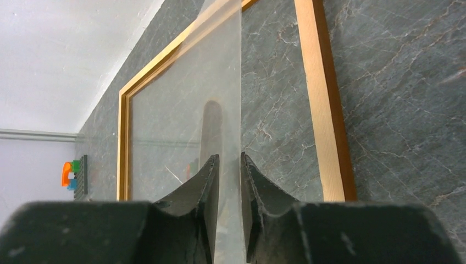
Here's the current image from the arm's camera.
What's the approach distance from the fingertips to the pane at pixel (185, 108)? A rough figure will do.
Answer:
16 cm
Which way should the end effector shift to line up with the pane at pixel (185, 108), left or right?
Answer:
left
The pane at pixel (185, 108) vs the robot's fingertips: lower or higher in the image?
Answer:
higher
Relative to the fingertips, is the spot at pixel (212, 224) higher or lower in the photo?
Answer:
lower
